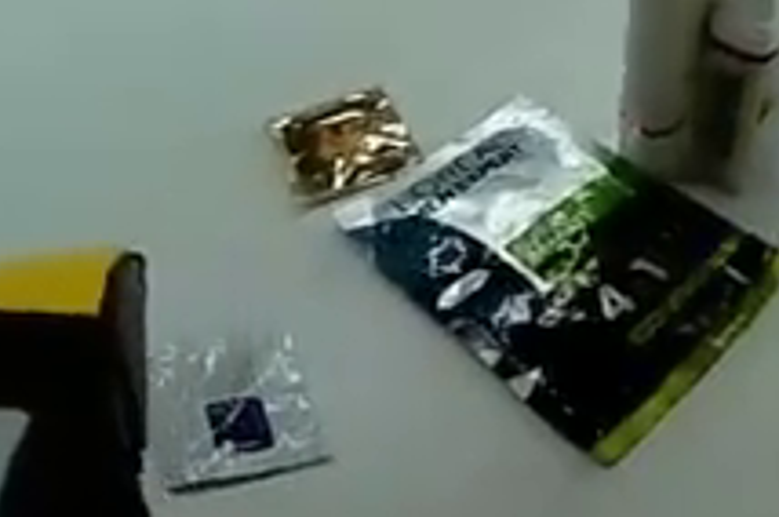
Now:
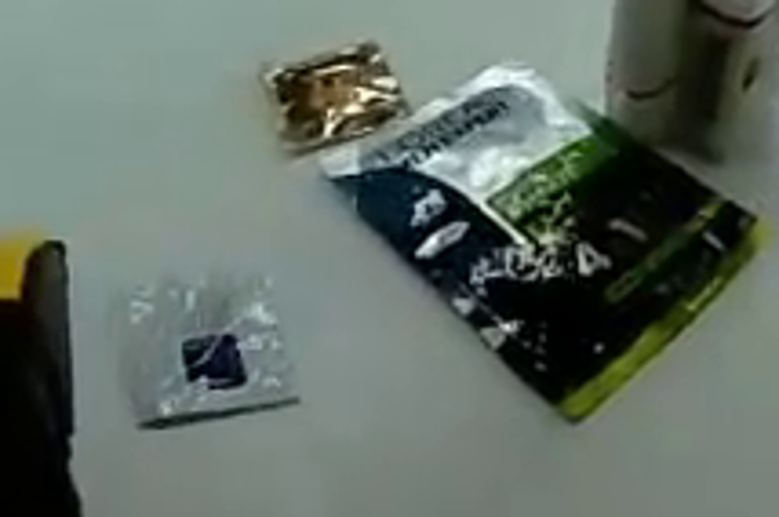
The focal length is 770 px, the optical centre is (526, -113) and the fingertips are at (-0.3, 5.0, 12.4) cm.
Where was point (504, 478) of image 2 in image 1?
out of view
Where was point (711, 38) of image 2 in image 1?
[725, 74]
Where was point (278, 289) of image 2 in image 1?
[299, 346]
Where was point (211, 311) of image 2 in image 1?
[233, 372]
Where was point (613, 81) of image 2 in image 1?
[626, 119]
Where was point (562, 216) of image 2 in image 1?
[582, 259]
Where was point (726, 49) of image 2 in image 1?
[740, 84]
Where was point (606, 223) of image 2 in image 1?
[627, 264]
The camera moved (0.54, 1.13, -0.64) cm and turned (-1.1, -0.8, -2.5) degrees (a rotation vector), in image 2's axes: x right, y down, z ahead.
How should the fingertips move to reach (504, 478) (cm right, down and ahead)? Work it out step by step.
In image 1: out of view, so can't triangulate
Depth ≈ 19.3 cm
Right of the camera ≈ -0.7 cm
Down from the camera ≈ 19.0 cm
From the fingertips = (right, down, depth) - fingertips = (-0.7, 19.0, 19.3) - (-0.3, 5.0, 12.4) = (-0.4, 14.0, 6.9) cm
If I closed now, would that point be between the fingertips? no
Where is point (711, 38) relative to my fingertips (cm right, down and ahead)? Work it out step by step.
In image 1: (725, 74)
Lens distortion: too large to triangulate
Depth ≈ 29.6 cm
Right of the camera ≈ 7.4 cm
Down from the camera ≈ 6.0 cm
From the fingertips = (right, down, depth) - fingertips = (7.4, 6.0, 29.6) - (-0.3, 5.0, 12.4) = (7.7, 1.0, 17.2) cm
If I closed now, would that point be between the fingertips? no
